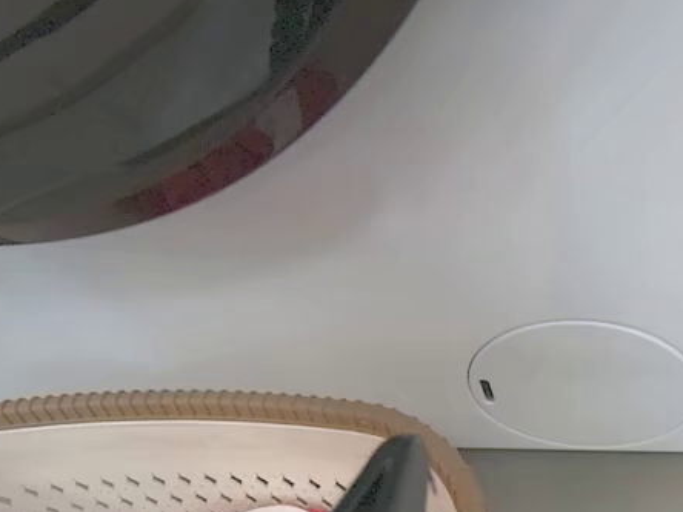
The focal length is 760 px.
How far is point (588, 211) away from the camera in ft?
0.86

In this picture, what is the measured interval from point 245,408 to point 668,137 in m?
0.20

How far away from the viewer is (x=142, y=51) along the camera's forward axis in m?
0.21

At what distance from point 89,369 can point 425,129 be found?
24.7 centimetres

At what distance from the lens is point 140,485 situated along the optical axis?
364 mm

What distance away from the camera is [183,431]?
0.34 metres

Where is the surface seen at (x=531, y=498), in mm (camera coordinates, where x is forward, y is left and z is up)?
(398, -101, -135)

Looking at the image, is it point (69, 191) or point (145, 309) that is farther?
point (145, 309)

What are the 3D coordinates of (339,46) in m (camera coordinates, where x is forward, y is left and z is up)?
(0.203, 0.000, 0.052)

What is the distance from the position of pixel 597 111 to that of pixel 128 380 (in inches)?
11.29

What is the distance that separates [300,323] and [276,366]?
41 mm

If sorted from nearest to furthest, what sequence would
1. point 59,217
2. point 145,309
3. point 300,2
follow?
point 300,2 < point 59,217 < point 145,309

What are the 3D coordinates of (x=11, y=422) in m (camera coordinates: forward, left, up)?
(0.355, 0.133, -0.070)

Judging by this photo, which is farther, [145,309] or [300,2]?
[145,309]

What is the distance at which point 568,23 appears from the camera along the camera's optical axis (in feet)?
0.70

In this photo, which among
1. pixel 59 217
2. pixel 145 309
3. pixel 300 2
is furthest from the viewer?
pixel 145 309

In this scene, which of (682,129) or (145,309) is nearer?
(682,129)

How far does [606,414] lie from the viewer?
348mm

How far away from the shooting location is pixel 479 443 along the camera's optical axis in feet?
1.28

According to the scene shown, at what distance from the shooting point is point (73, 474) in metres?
0.37

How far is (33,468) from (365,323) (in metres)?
0.16

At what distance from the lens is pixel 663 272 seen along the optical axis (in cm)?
27.1

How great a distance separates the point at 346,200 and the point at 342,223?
1.3 cm
